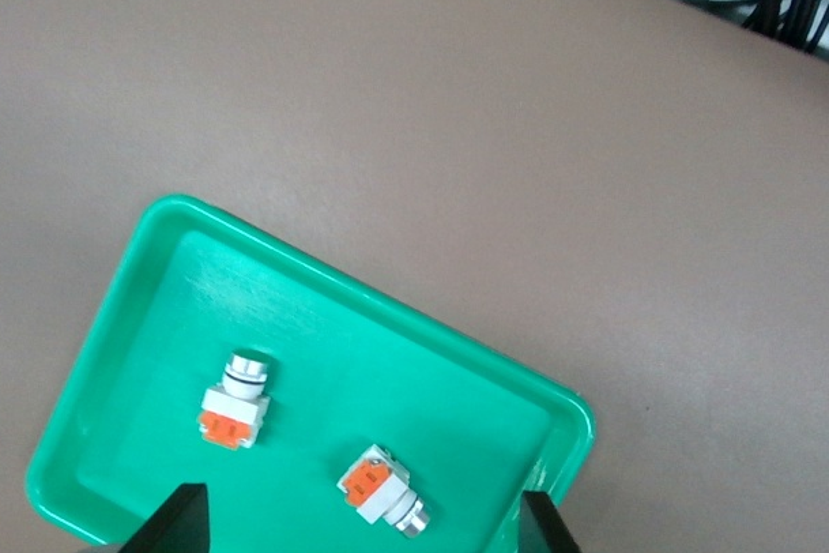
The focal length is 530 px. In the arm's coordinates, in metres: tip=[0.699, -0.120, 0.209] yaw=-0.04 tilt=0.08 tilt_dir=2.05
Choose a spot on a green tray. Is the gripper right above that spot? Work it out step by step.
Green tray: at (354, 296)
Going straight down, the gripper lands at: (395, 401)
Gap right in the image ≈ -0.025 m
Gap up in the image ≈ 0.075 m
Image right, in the arm's axes = (cos(yaw), sin(yaw)) = (cos(-0.04), sin(-0.04)) = (0.999, -0.040)
Image up, in the arm's axes = (-sin(yaw), cos(yaw)) = (0.040, 0.999)
Move = gap right × image right + gap up × image up = -0.025 × (0.999, -0.040) + 0.075 × (0.040, 0.999) = (-0.022, 0.076) m
Target = tip + move = (0.699, -0.120) + (-0.022, 0.076) = (0.677, -0.044) m
Distance to move = √((-0.022)² + 0.076²) = 0.079 m
Lined up (within 0.02 m)? 0.079 ≥ 0.02, so no
